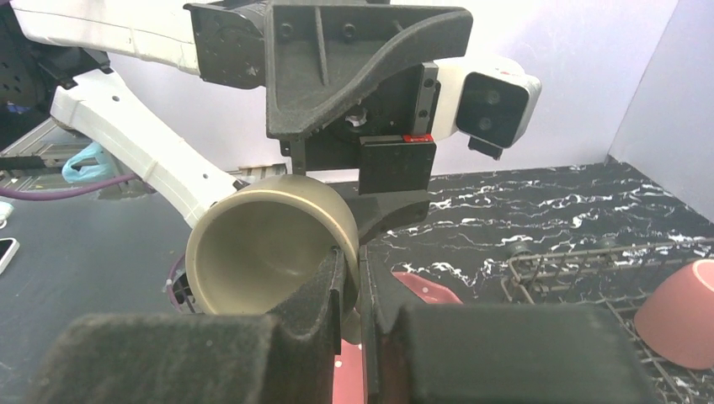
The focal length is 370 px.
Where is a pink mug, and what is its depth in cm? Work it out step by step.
Location: (675, 315)
Opposite edges: (674, 273), (674, 362)
Apparent span = 362 - 273 = 89 px
Actual span ~ 10.1 cm
Distance from the camera = focal length * actual span / apparent span = 370 * 10.1 / 89 = 42.0 cm
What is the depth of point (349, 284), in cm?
13.2
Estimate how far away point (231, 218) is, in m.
0.148
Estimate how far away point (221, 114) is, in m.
0.689
